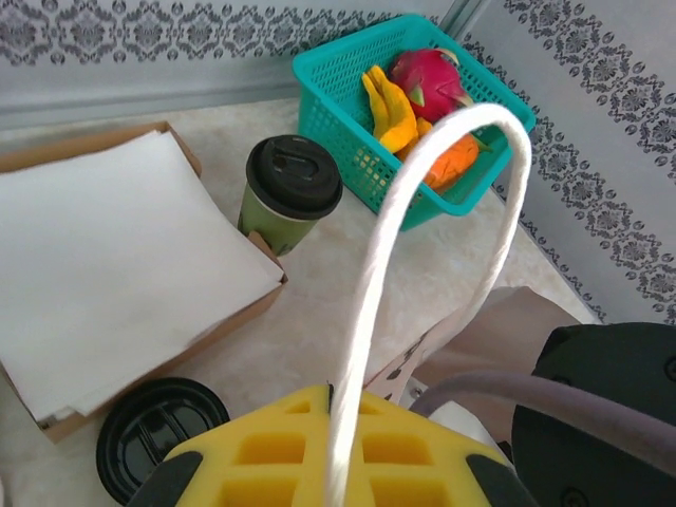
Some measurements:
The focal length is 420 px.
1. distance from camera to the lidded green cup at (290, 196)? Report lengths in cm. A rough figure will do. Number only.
34
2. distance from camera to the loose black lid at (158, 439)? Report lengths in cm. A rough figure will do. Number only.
30
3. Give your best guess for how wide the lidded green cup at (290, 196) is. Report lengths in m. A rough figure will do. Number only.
0.08
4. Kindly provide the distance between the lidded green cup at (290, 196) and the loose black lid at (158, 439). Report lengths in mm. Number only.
211
